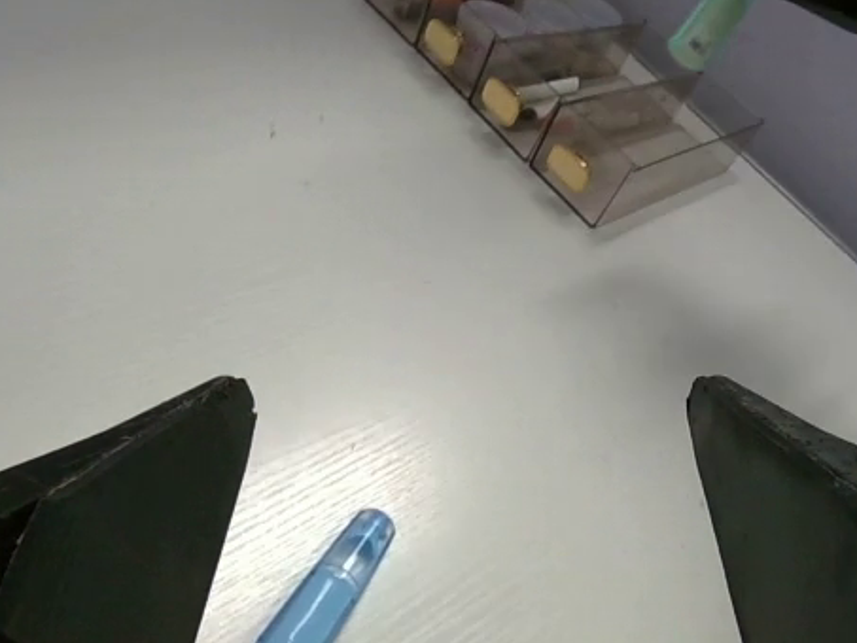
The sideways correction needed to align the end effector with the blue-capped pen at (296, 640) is 8cm to the left.
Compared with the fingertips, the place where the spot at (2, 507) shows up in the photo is lower.
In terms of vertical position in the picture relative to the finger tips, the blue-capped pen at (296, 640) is further down.
